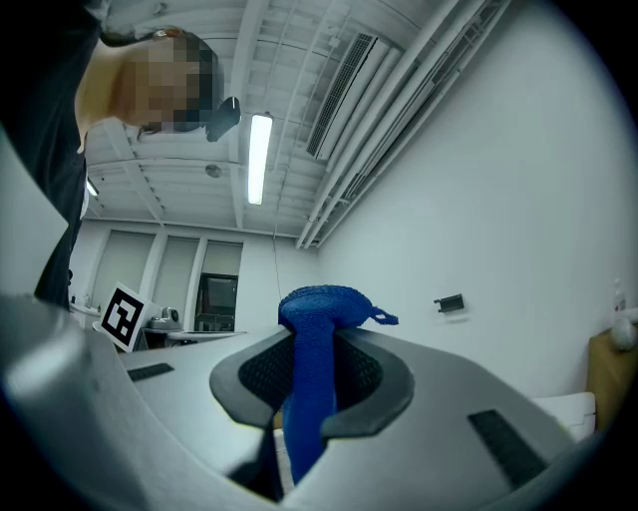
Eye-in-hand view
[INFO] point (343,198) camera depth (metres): 2.04
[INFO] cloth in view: True.
